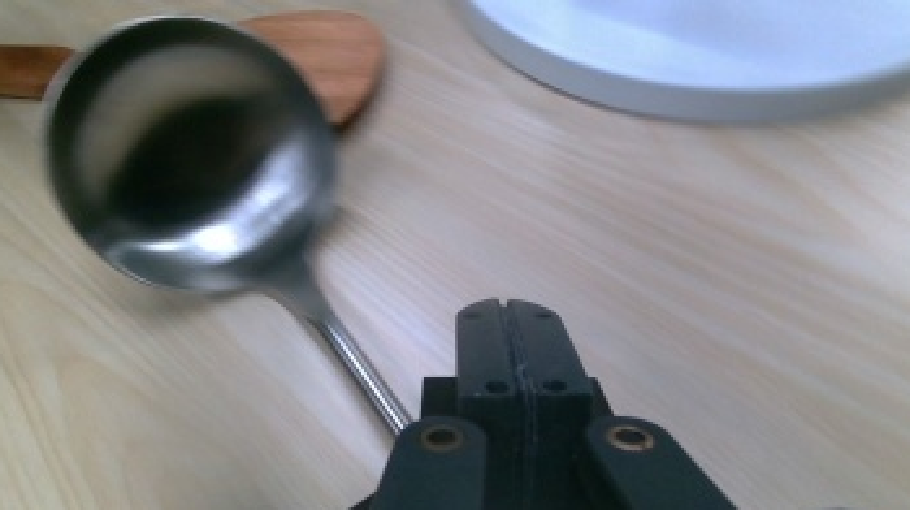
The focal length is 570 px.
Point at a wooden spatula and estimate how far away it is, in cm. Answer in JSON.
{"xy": [326, 40], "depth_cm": 20.8}
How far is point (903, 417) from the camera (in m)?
0.127
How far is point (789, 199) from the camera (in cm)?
16.1
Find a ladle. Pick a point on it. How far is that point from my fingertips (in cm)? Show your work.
Where the fingertips would meet: pixel (498, 343), depth ≈ 11.2 cm
Ladle: pixel (188, 136), depth ≈ 15.6 cm
Ahead = object depth - fingertip depth = 15.6 - 11.2 = 4.4 cm
Right of the fingertips ≈ -8.2 cm
Down from the fingertips ≈ -5.5 cm
Straight-line distance = √(ahead² + right² + down²) = √(4.4² + (-8.2)² + (-5.5)²) = 10.8 cm
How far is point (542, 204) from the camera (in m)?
0.169
